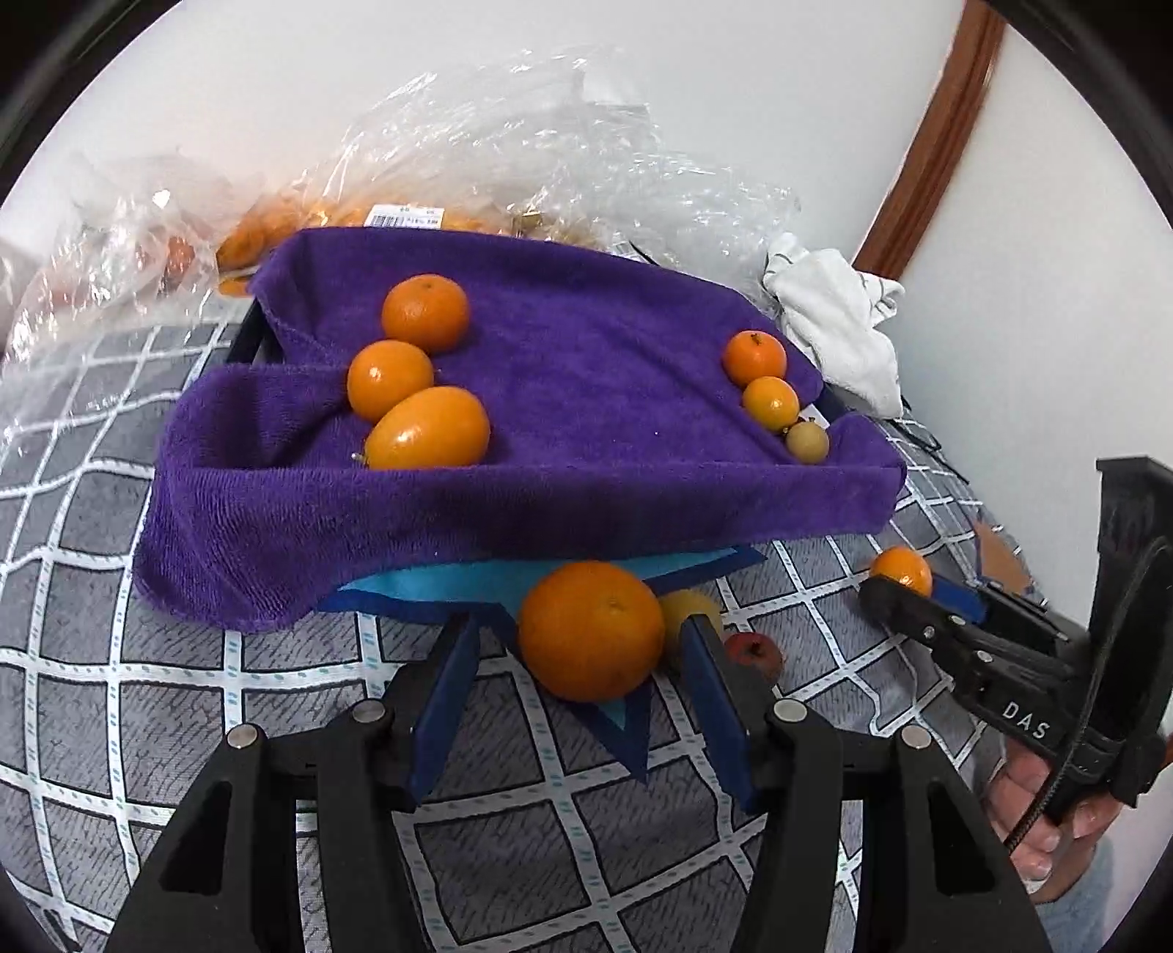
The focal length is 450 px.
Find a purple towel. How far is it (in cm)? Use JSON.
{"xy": [624, 445], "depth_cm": 19.7}
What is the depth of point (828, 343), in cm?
33.5
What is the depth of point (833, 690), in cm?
14.7
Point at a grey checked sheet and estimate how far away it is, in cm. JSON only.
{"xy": [535, 845], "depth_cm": 8.9}
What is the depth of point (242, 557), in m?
0.091
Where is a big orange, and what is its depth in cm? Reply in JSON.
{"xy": [588, 623], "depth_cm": 11.0}
